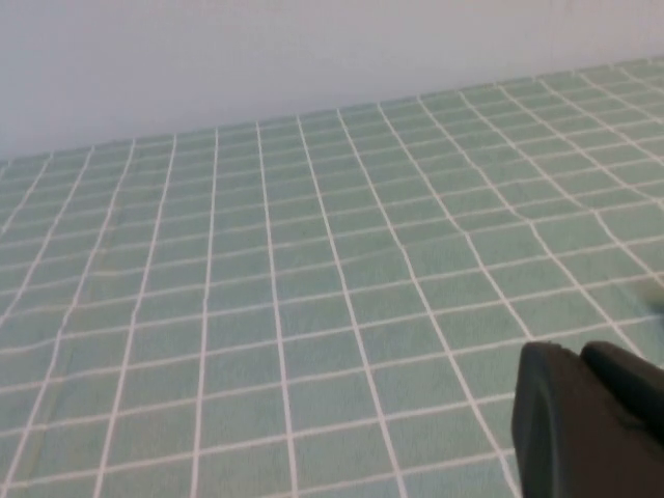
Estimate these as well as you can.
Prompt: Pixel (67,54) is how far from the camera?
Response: 667 millimetres

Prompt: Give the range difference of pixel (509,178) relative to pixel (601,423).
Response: 452 millimetres

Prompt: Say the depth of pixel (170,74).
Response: 692 millimetres

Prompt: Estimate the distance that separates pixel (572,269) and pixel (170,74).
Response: 483 millimetres

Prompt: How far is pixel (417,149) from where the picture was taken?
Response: 608 millimetres

